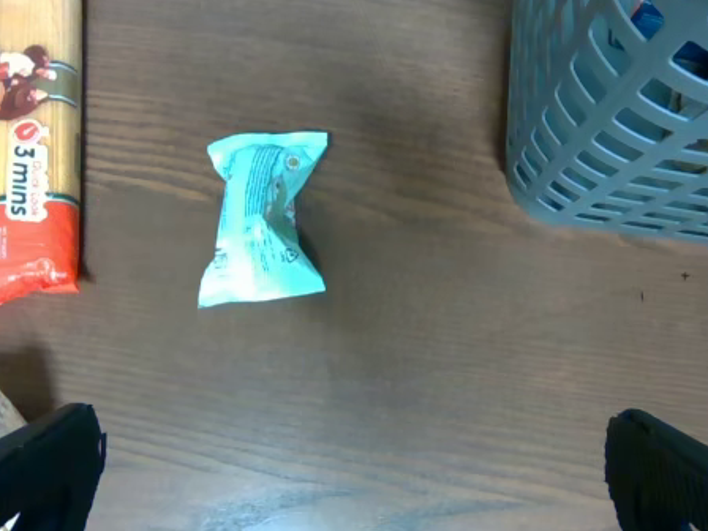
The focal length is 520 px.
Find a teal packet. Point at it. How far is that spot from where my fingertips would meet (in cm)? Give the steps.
Where the fingertips would meet: at (350, 434), depth: about 9.5 cm
Teal packet: at (259, 271), depth: about 32.0 cm
Forward = object depth - fingertip depth = 32.0 - 9.5 = 22.5 cm
Right of the fingertips: about -5.9 cm
Down from the fingertips: about -2.3 cm
Total distance = sqrt(forward^2 + right^2 + down^2) = sqrt(22.5^2 + (-5.9)^2 + (-2.3)^2) = 23.4 cm
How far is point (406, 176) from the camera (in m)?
0.386
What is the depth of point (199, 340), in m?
0.345
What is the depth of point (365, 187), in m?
0.382
